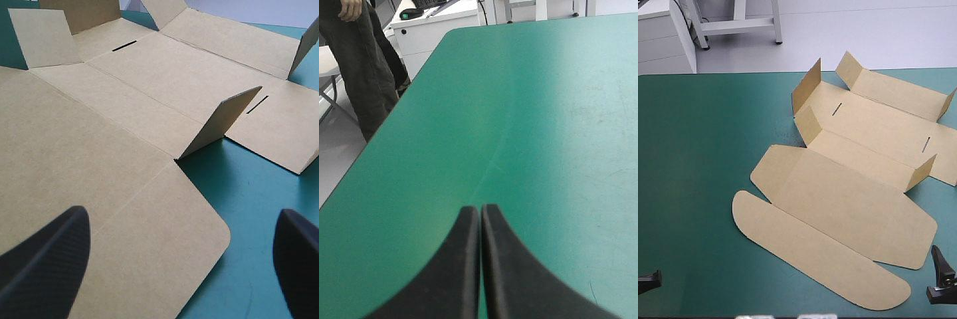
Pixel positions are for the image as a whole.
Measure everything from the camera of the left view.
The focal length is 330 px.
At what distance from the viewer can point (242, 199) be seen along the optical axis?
1.119 ft

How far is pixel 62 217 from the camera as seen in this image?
109mm

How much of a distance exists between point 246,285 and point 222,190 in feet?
0.334

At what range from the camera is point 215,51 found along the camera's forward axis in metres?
0.582

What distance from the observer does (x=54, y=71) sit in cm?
51.2

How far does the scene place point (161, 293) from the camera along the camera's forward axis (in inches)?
9.99

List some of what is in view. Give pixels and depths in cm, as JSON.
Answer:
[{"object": "box", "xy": [133, 100], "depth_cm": 46.8}]

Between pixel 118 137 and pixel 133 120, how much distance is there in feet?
0.159

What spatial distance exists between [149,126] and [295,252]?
337mm

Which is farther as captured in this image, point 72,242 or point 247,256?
point 247,256

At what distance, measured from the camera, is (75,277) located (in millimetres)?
112

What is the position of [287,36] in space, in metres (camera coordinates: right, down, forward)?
(0.257, -0.248, 0.641)

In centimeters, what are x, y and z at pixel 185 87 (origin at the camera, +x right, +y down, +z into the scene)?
(4.0, -11.0, 49.6)

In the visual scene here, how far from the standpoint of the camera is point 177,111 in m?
0.452

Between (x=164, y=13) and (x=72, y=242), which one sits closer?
(x=72, y=242)

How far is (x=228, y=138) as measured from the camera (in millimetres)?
412

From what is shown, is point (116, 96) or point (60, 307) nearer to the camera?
point (60, 307)

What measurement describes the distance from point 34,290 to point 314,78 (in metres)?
0.541
